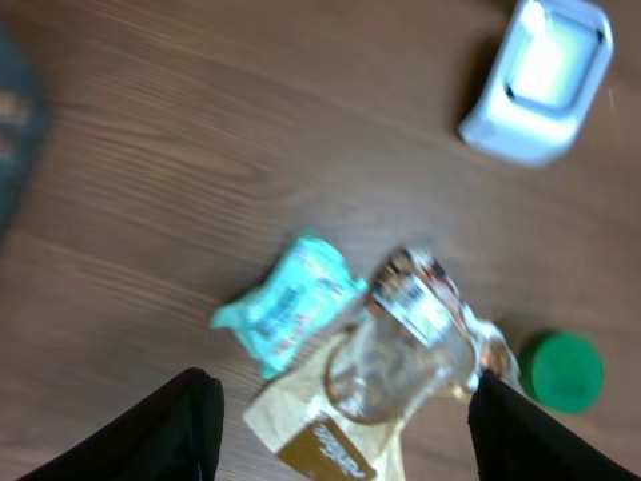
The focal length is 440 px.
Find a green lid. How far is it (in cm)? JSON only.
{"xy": [560, 360], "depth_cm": 35.2}
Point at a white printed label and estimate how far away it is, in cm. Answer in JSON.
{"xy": [414, 307], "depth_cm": 38.1}
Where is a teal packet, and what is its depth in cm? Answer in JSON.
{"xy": [286, 309], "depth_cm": 37.1}
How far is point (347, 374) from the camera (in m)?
0.39
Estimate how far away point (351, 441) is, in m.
0.36
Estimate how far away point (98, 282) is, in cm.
37.6
